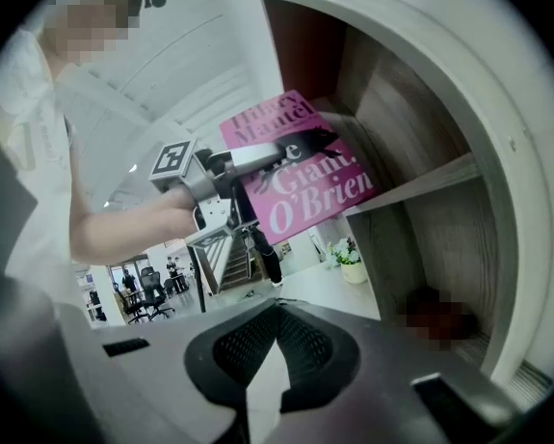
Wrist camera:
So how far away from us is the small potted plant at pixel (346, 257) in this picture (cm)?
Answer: 47.5cm
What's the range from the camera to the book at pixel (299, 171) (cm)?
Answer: 19.0cm
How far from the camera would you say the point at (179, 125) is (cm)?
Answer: 153.9cm
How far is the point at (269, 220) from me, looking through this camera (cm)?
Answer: 18.2cm
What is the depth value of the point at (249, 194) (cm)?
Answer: 19.0cm
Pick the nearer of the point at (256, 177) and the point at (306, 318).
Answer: the point at (306, 318)
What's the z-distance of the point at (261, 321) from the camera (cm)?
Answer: 8.2cm
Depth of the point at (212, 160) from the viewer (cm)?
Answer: 17.3cm
